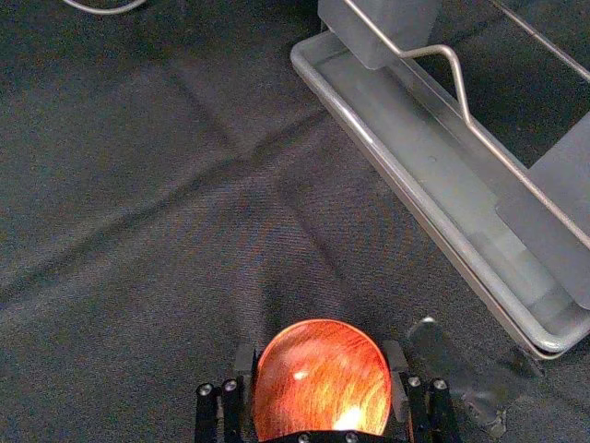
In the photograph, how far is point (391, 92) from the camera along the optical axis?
0.802 ft

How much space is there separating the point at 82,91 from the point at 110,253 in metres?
0.126

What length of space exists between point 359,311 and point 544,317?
8.9cm

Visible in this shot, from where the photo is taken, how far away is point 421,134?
0.231 m

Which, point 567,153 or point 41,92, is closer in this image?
point 567,153

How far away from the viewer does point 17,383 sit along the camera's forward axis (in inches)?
7.10

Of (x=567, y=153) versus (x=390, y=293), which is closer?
(x=567, y=153)

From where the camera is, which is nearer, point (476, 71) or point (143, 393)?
point (143, 393)

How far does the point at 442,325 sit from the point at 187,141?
188 mm

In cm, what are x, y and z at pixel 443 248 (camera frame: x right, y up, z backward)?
(8.5, -1.5, -20.5)

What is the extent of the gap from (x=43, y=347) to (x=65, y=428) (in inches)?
1.66

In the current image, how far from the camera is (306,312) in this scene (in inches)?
7.66

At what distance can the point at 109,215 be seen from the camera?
216mm

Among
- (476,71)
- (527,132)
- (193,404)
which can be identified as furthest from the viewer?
(476,71)

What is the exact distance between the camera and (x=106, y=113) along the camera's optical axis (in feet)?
0.804

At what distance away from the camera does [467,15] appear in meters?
0.288

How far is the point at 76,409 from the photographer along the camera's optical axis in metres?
0.176

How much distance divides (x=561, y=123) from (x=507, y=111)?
36mm

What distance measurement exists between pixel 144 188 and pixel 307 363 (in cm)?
14.5

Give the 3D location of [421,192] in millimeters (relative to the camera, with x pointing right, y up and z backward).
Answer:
(74, 17, -209)

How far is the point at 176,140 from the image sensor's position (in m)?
0.237

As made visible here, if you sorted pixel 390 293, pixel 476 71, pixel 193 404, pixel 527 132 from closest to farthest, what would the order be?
pixel 193 404 < pixel 390 293 < pixel 527 132 < pixel 476 71

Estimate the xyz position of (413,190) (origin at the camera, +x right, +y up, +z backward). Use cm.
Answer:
(6.9, 1.8, -21.0)
